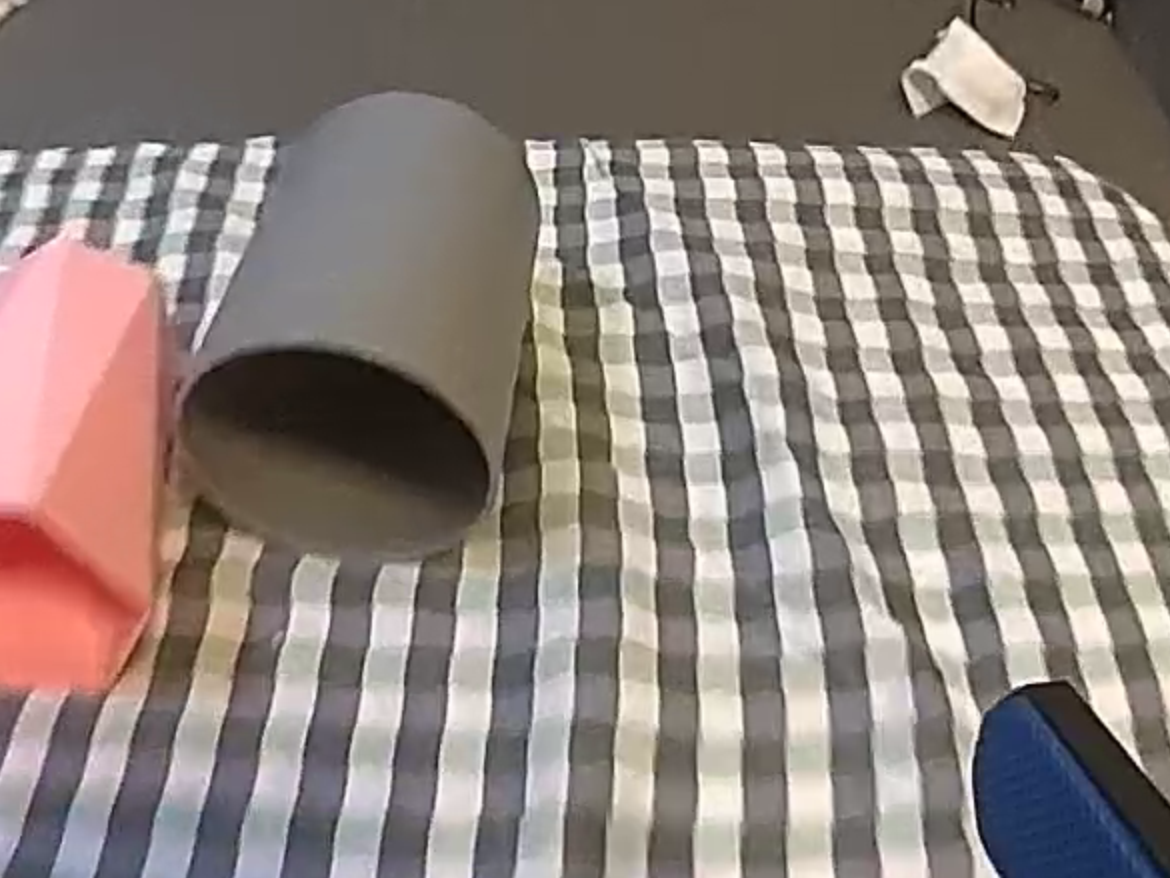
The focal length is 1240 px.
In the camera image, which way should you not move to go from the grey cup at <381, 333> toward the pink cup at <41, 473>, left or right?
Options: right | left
right
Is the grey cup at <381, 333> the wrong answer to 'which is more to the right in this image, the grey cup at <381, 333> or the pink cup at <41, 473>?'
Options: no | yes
no
